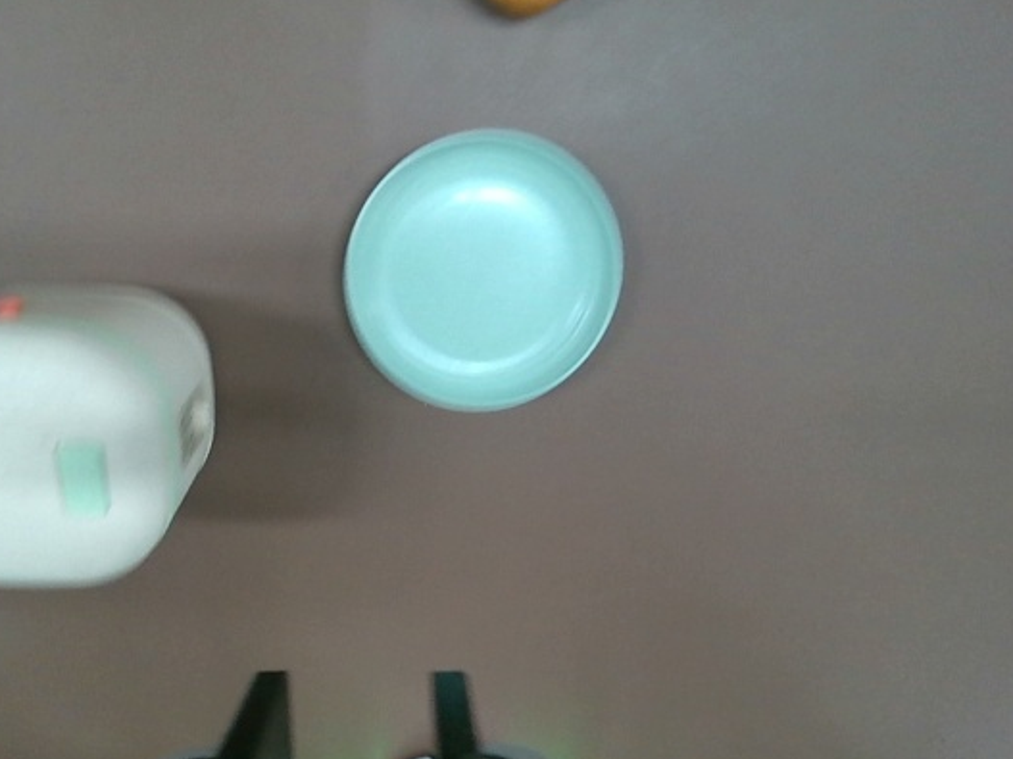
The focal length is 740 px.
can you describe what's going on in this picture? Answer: a round, pale turquoise dish sits on a plain grayish-brown surface, with a rounded white object partly in view on the left. the dark tips of a gripper poke in at the bottom, and a bit of something orange-brown shows at the top edge. nothing is being held right now.
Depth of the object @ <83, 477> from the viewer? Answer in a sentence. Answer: The estimated depth of the object @ <83, 477> from the camera is 421 millimeters.
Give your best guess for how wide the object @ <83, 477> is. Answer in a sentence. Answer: A gripper closing on the object @ <83, 477> needs an opening of about 28 millimeters.
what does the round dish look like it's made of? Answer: it looks like smooth, glossy plastic or glazed ceramic.
